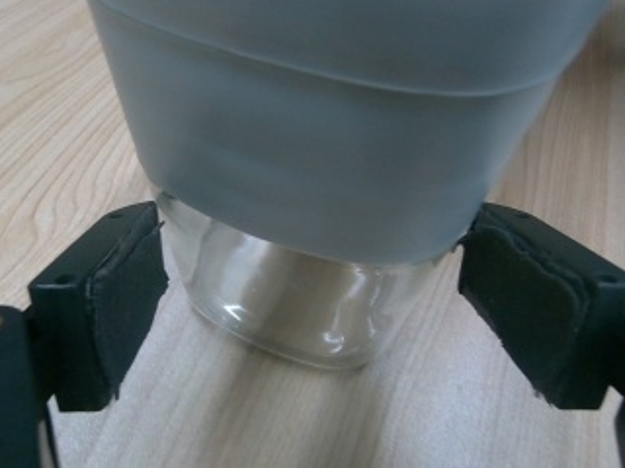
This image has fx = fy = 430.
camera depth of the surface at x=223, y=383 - 0.128 m
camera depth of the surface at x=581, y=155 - 0.200 m
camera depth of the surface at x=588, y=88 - 0.231 m
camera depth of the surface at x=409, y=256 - 0.097 m
